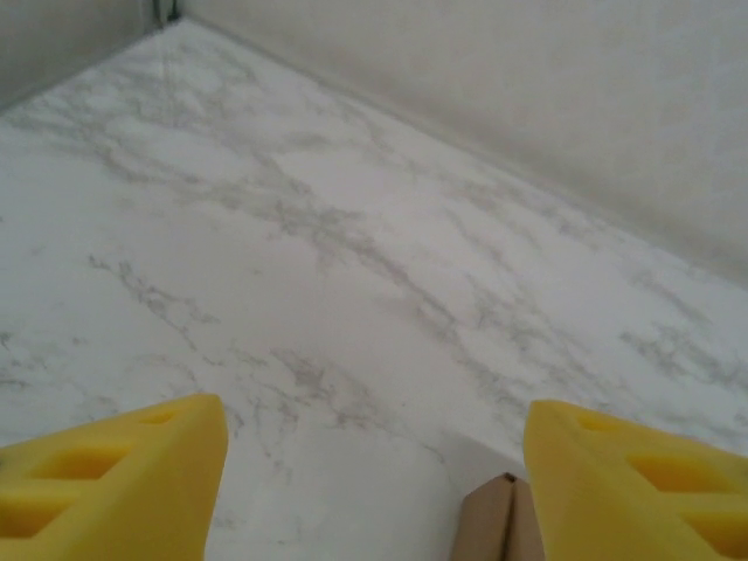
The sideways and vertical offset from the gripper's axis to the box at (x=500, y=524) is 61 millimeters to the right and 142 millimeters down.
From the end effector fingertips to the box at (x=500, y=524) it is 168 millimeters.
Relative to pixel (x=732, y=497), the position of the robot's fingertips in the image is higher.
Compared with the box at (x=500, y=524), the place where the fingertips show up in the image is higher.
